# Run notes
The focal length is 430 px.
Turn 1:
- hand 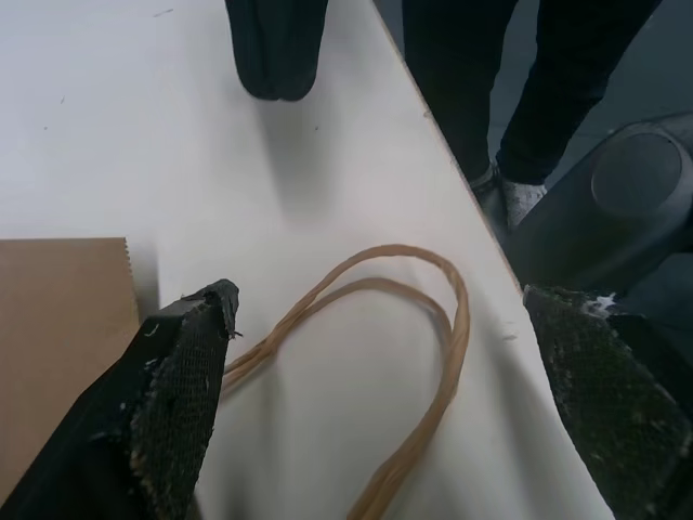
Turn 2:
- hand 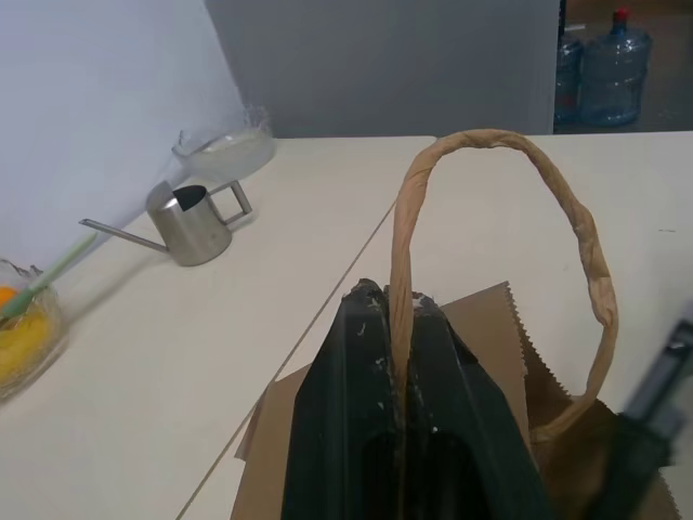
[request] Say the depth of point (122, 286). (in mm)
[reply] ~490 mm
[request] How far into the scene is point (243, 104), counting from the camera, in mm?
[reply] ~826 mm
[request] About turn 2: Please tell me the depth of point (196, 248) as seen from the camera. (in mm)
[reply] ~469 mm
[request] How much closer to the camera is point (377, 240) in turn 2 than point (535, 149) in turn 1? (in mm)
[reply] 426 mm
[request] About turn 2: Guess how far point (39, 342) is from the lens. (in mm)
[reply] ~397 mm
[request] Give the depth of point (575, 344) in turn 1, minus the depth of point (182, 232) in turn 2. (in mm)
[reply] -372 mm
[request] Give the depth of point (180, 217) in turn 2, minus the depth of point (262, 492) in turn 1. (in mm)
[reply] 331 mm
